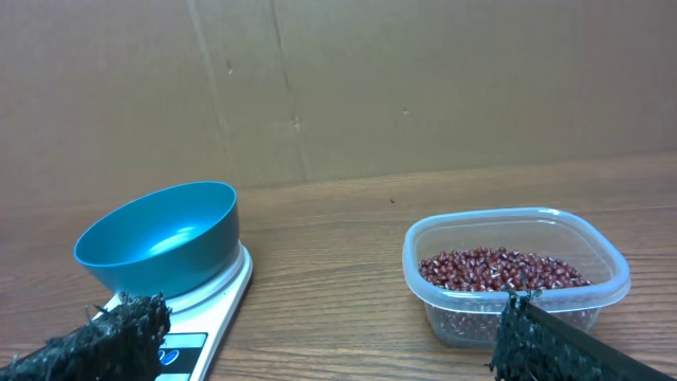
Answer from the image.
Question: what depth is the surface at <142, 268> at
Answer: 0.302 m

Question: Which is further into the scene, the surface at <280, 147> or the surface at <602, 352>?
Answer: The surface at <280, 147>

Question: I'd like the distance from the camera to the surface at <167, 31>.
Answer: 0.575 m

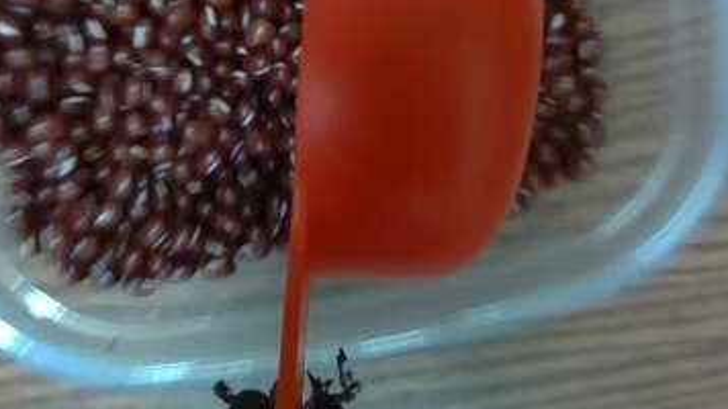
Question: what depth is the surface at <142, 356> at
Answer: 0.206 m

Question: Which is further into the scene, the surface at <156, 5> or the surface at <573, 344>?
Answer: The surface at <573, 344>

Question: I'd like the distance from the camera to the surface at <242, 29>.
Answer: 0.147 m

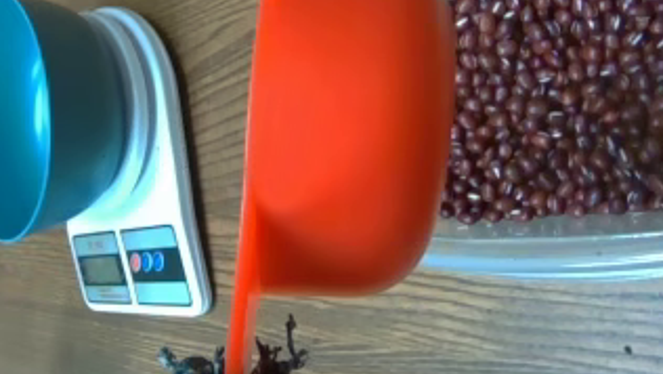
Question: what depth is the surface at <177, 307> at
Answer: 0.449 m

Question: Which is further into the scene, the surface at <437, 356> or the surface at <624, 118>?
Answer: The surface at <437, 356>

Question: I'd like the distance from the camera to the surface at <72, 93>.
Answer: 0.375 m

